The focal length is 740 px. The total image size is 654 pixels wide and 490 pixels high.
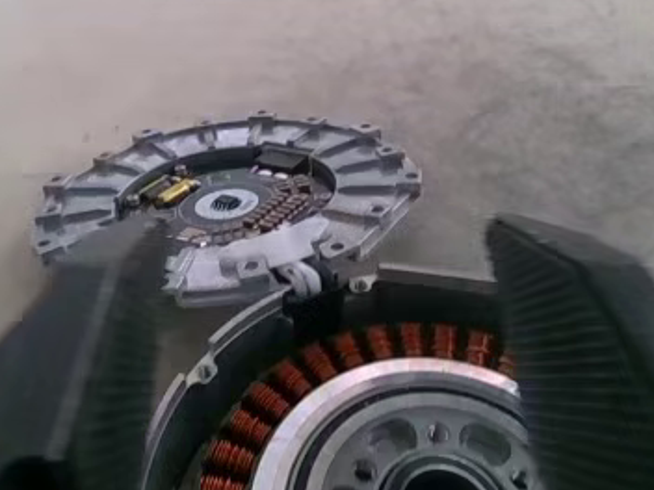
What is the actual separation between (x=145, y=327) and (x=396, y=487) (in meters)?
0.059

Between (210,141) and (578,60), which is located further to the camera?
(578,60)

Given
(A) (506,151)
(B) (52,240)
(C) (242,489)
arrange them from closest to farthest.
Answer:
(C) (242,489) → (B) (52,240) → (A) (506,151)

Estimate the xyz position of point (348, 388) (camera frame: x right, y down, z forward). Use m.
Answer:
(0.003, 0.026, 0.135)

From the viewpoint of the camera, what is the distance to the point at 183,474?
127 mm

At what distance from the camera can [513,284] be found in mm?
109

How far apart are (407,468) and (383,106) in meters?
0.122

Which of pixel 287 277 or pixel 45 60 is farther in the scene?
pixel 45 60

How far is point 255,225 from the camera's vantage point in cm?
16.6

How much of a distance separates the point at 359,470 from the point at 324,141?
9.1 cm

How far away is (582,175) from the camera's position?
0.660ft

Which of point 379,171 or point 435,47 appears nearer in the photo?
point 379,171

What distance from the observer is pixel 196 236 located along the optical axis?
0.538ft

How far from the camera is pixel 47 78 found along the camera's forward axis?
223mm

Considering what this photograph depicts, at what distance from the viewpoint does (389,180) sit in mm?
167

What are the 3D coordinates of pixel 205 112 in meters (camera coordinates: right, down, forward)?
(-0.036, -0.040, 0.215)

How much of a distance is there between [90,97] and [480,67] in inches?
4.88

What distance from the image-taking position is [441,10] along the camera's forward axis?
26.5 cm

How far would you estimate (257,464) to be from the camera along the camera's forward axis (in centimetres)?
12.4

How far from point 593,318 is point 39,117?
0.178m

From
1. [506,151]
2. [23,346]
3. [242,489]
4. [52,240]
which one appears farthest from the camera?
[506,151]

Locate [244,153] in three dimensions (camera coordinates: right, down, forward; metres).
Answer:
(-0.022, -0.024, 0.192)
